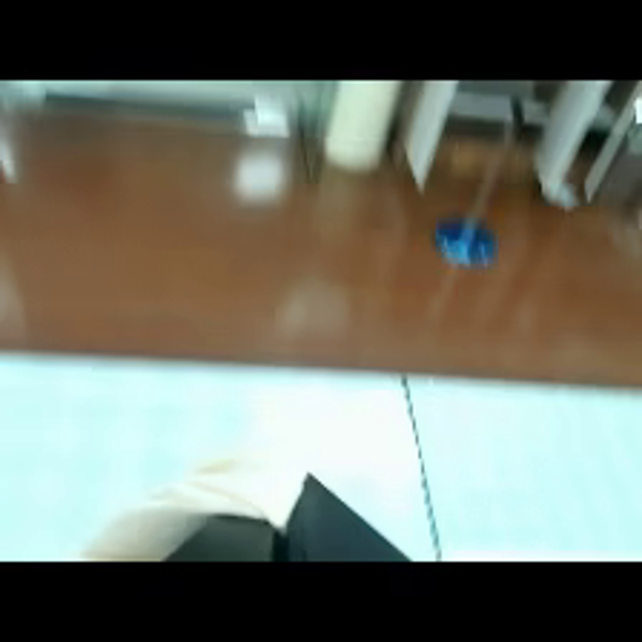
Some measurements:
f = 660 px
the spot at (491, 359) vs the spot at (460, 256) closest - The spot at (491, 359).
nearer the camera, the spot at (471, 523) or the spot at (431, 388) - The spot at (471, 523).
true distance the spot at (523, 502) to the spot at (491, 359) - 21.2 cm.
